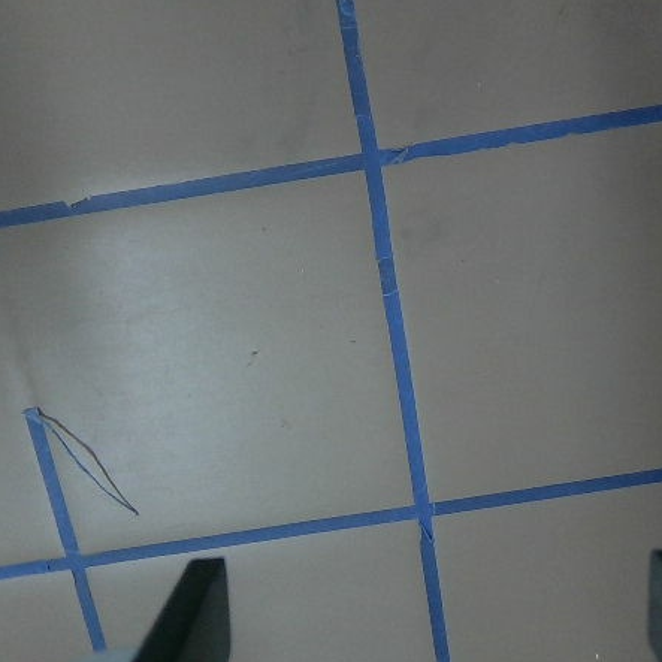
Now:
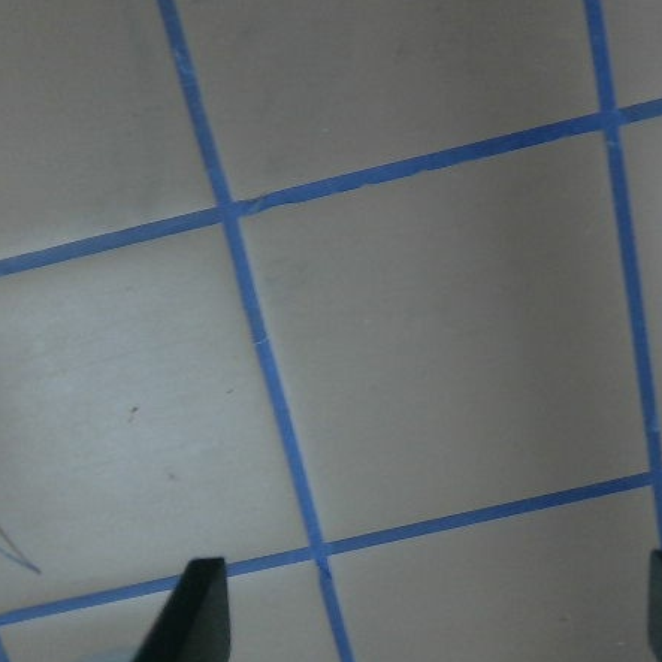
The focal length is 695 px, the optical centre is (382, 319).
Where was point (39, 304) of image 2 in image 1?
[172, 238]
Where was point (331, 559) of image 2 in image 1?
[434, 520]
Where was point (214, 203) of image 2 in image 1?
[359, 150]
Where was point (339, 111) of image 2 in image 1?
[495, 66]
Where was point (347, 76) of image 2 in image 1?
[507, 32]
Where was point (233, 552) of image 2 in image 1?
[338, 506]
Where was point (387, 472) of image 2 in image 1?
[499, 436]
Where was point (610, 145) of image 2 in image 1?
out of view
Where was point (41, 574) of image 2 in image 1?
[138, 516]
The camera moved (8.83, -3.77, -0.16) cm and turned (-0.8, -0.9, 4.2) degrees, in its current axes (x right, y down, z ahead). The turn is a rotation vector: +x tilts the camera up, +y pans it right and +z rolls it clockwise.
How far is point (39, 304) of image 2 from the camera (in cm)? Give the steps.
In image 1: (172, 238)
Lens distortion: small
With the camera's turn undone = (172, 238) rotated by (0.8, 0.9, -4.2) degrees = (178, 244)
Parallax in x = 178 - 39 = 139 px
Pixels from centre = 178 - 382 = -204 px
Depth = (focal length · move right - pixels from centre · move ahead) / parallax = (695 · 8.83 - (-204) · (-0.16)) / 139 = (6136.85 - 32.64) / 139 = 6104.21 / 139 = 43.9 cm
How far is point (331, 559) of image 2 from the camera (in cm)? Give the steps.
In image 1: (434, 520)
Lens distortion: small
With the camera's turn undone = (434, 520) rotated by (0.8, 0.9, -4.2) degrees = (459, 505)
Parallax in x = 459 - 331 = 128 px
Pixels from centre = 459 - 382 = 77 px
Depth = (focal length · move right - pixels from centre · move ahead) / parallax = (695 · 8.83 - 77 · (-0.16)) / 128 = (6136.85 - (-12.32)) / 128 = 6149.17 / 128 = 48.0 cm
